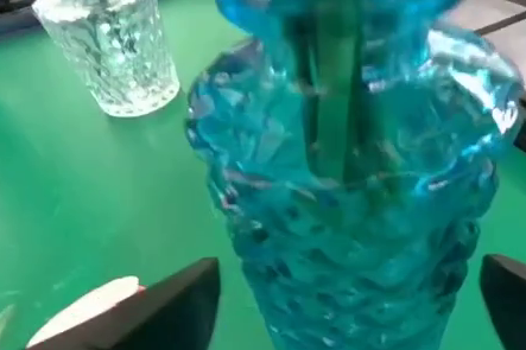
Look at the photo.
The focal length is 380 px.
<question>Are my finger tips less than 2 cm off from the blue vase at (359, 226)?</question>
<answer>Nope</answer>
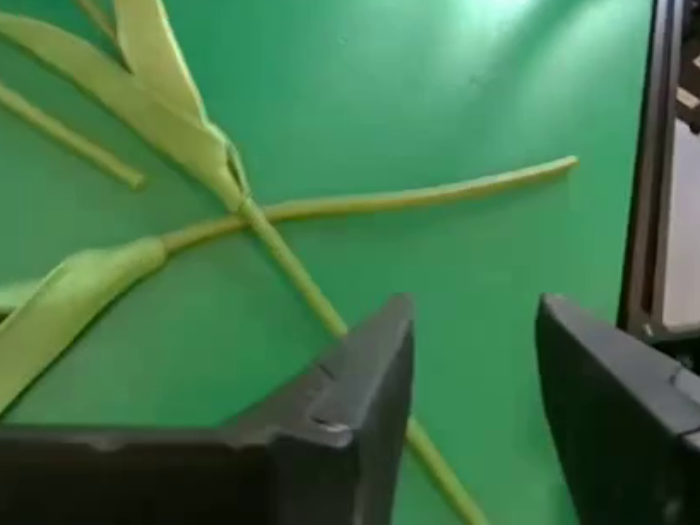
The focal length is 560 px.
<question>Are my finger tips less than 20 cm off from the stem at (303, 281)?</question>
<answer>Yep</answer>
